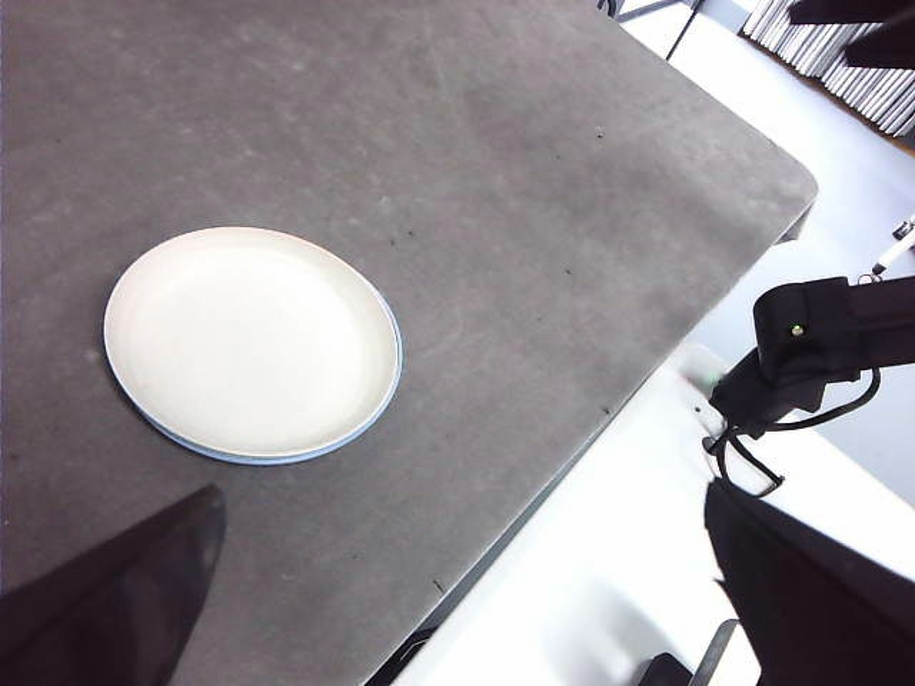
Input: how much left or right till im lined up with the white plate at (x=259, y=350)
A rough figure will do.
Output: 160 mm to the left
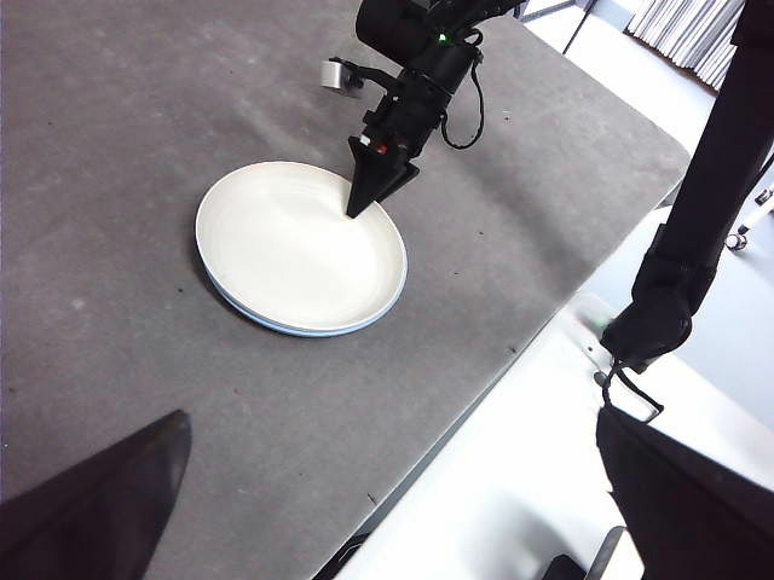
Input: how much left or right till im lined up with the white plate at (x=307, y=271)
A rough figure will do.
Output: 88 mm to the left
